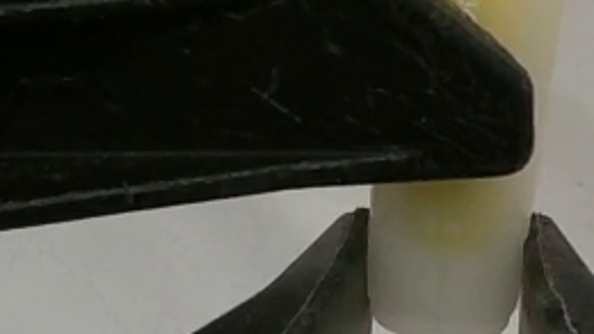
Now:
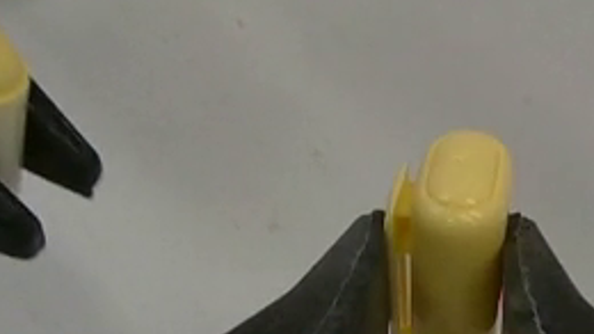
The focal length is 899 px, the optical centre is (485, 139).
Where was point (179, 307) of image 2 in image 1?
hidden
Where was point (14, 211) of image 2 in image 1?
moved
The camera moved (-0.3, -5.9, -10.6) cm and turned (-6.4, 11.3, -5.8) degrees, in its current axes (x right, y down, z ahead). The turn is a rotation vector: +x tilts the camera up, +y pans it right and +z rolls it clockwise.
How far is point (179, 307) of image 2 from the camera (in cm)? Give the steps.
Same point in image 1: hidden, so can't triangulate
Estimated depth ~ 44.1 cm
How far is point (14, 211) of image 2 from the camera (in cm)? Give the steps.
Same point in image 1: it moved, so can't triangulate
Estimated depth ~ 19.6 cm
